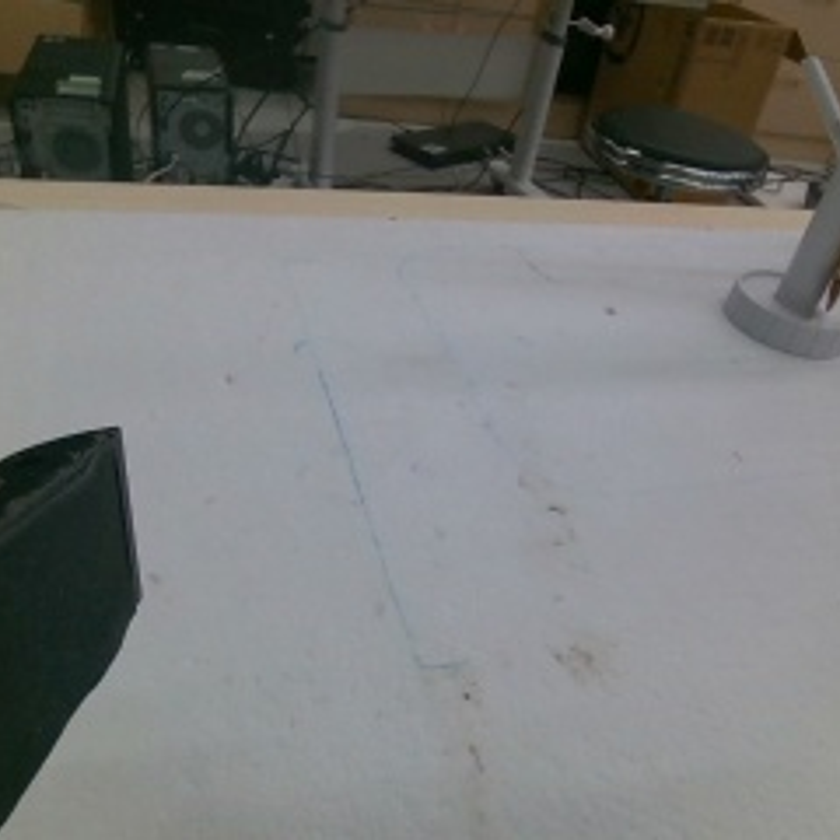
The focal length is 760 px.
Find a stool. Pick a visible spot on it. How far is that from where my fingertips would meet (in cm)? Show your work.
Where the fingertips would meet: pixel (485, 469), depth: about 11.4 cm
Stool: pixel (663, 148), depth: about 125.1 cm
Forward = object depth - fingertip depth = 125.1 - 11.4 = 113.7 cm
Right of the fingertips: about 39.1 cm
Down from the fingertips: about -45.5 cm
Straight-line distance = sqrt(forward^2 + right^2 + down^2) = sqrt(113.7^2 + 39.1^2 + (-45.5)^2) = 128.6 cm
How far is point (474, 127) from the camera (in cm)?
240.2
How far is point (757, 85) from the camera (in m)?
2.167
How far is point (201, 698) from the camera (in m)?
0.177
